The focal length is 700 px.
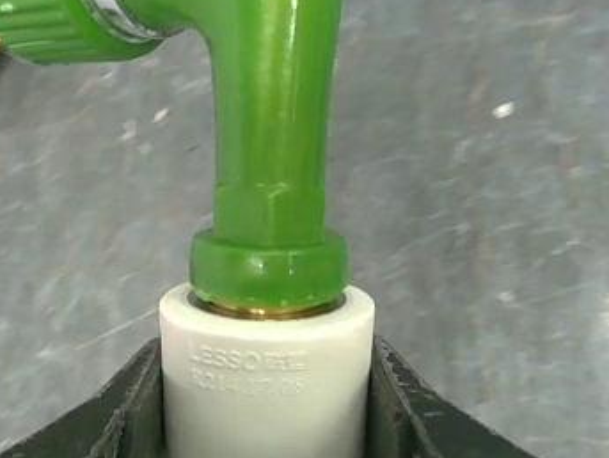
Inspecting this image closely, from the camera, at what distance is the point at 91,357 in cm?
39.7

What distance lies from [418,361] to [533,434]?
0.06m

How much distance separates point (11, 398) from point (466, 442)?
377 millimetres

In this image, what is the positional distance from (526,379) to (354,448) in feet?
0.75

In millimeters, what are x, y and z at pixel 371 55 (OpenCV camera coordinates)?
(38, -97, 401)

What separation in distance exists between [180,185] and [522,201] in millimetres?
193

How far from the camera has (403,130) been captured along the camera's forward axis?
0.38 meters

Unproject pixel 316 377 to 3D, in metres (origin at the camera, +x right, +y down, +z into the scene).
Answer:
(0.002, 0.023, 0.109)

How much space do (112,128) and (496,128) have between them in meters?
0.23

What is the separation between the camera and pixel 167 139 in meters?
0.43

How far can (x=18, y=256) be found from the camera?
43.5cm

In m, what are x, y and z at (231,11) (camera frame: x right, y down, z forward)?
(-0.011, -0.033, 0.108)

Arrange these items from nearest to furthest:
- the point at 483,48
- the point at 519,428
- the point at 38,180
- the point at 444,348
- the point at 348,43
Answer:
the point at 519,428
the point at 444,348
the point at 483,48
the point at 348,43
the point at 38,180

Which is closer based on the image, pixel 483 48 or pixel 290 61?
pixel 290 61

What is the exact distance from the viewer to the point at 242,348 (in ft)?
0.35

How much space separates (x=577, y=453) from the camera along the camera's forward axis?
0.31 meters

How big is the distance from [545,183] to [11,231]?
1.061 ft

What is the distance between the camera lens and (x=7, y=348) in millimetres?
417

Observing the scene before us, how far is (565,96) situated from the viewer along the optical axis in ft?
1.18

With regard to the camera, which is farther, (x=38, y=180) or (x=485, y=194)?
(x=38, y=180)

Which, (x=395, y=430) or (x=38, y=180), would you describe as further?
(x=38, y=180)

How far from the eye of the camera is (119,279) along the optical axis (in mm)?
407

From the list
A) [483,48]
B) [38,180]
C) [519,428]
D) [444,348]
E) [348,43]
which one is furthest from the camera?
[38,180]
